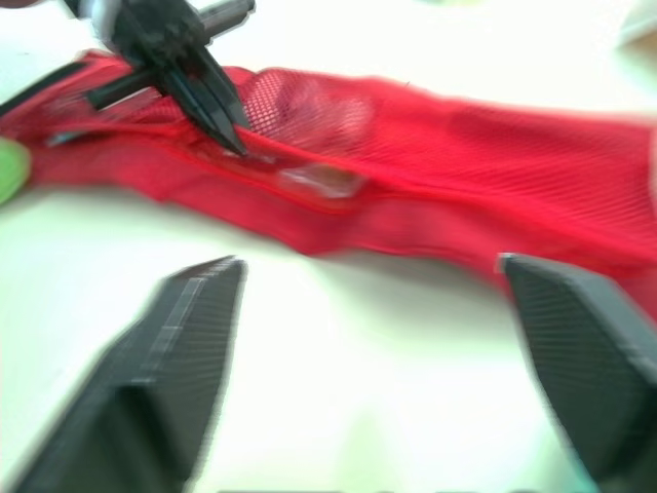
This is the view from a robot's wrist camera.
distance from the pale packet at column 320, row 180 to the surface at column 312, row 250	4.9 centimeters
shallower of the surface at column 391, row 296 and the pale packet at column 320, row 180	the surface at column 391, row 296
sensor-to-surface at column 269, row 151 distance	26.2 centimeters
